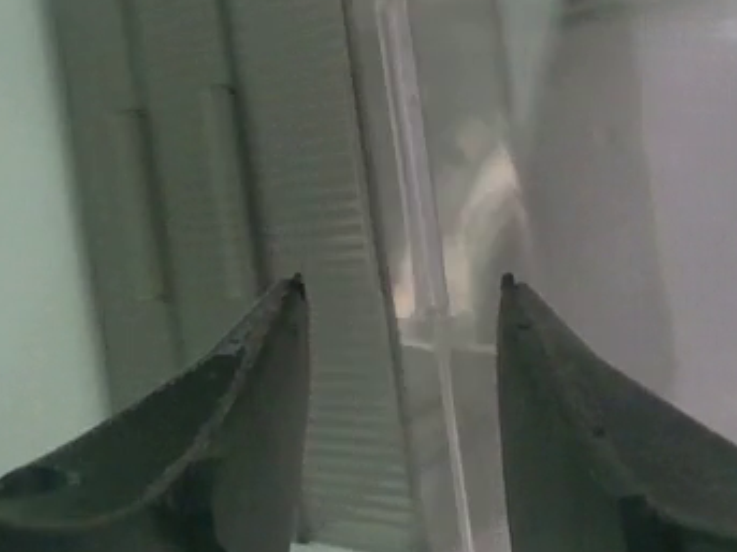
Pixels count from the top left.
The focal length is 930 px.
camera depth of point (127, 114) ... 35 cm
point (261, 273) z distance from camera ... 33 cm
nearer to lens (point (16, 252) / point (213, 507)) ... point (213, 507)
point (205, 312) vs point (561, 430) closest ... point (561, 430)
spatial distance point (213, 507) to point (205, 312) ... 28 cm
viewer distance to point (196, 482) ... 8 cm
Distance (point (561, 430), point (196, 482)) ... 3 cm
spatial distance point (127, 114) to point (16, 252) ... 7 cm
